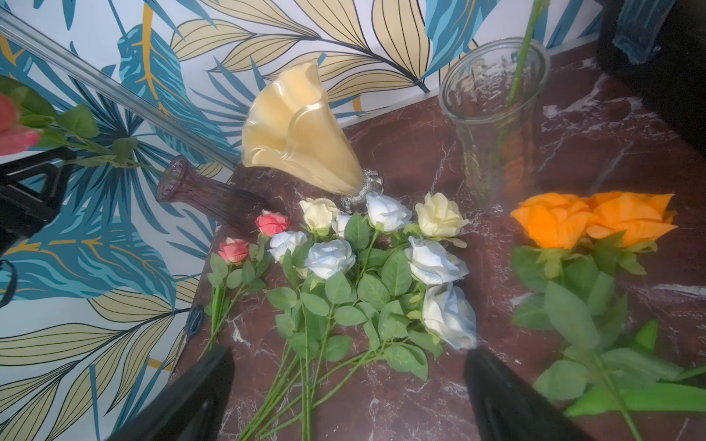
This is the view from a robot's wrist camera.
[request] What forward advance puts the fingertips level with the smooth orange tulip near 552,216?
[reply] Around 17.7 centimeters.
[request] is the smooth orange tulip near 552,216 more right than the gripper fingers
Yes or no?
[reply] Yes.
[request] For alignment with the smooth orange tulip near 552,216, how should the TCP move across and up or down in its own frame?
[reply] 21.9 centimeters to the right; 3.0 centimeters down.
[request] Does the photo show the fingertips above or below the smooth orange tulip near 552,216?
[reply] Below.
